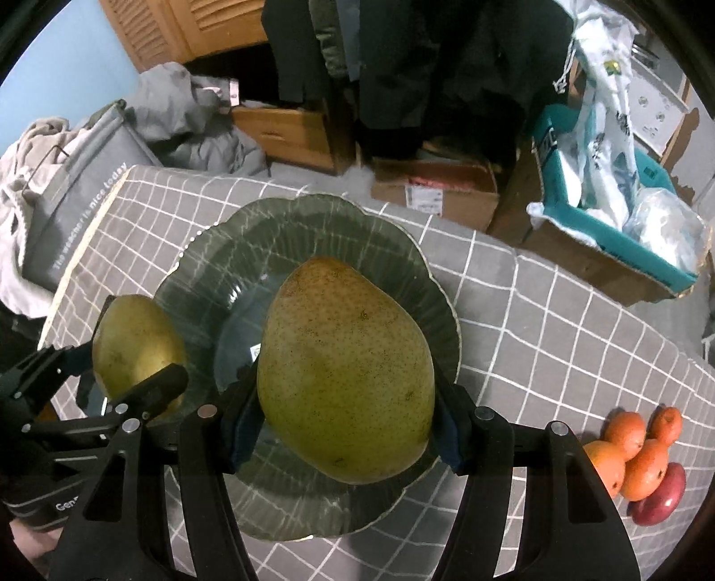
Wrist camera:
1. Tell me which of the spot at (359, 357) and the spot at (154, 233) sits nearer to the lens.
spot at (359, 357)
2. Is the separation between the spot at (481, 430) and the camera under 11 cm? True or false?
true
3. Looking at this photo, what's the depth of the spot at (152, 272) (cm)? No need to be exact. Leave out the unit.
27
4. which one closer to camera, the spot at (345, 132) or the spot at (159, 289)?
spot at (159, 289)
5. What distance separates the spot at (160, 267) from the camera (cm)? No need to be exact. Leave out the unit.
27
